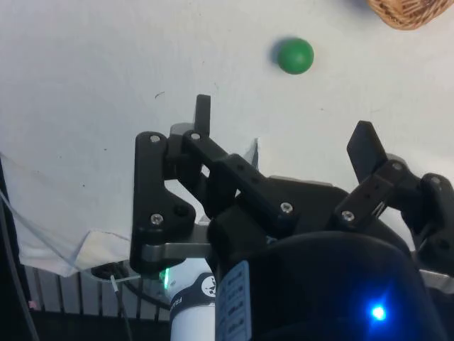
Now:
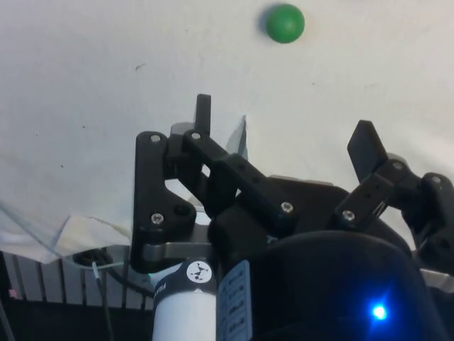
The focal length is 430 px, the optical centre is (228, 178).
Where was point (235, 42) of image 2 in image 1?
[248, 72]
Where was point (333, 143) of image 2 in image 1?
[340, 163]
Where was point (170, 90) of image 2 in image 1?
[187, 116]
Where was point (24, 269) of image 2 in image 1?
[44, 282]
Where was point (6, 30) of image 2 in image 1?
[36, 62]
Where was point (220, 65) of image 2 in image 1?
[234, 92]
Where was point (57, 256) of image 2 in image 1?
[76, 269]
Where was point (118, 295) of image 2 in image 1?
[133, 307]
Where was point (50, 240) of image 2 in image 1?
[71, 254]
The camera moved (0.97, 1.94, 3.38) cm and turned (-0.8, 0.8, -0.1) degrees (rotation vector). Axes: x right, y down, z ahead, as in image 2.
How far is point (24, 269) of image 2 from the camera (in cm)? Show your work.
Match in image 1: (44, 282)
Lens distortion: small
Corrected for the turn = (44, 282) rotated by (0.8, -0.8, 0.1) degrees = (37, 276)
Parallax in x = 37 − 24 = 13 px
Pixels from centre = 37 − 228 = -191 px
Depth = (focal length × move right − pixels from centre × move ahead) / parallax = (430 × 0.97 − (-191) × 3.38) / 13 = (417.1 − (-645.58)) / 13 = 1062.68 / 13 = 81.7 cm
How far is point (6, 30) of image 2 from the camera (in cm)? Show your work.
Match in image 1: (36, 62)
Lens distortion: small
Corrected for the turn = (36, 62) rotated by (0.8, -0.8, 0.1) degrees = (28, 54)
Parallax in y = 54 − 30 = 24 px
Pixels from centre = 54 − 178 = -124 px
Depth = (focal length × move down − pixels from centre × move ahead) / parallax = (430 × 1.94 − (-124) × 3.38) / 24 = (834.2 − (-419.12)) / 24 = 1253.32 / 24 = 52.2 cm
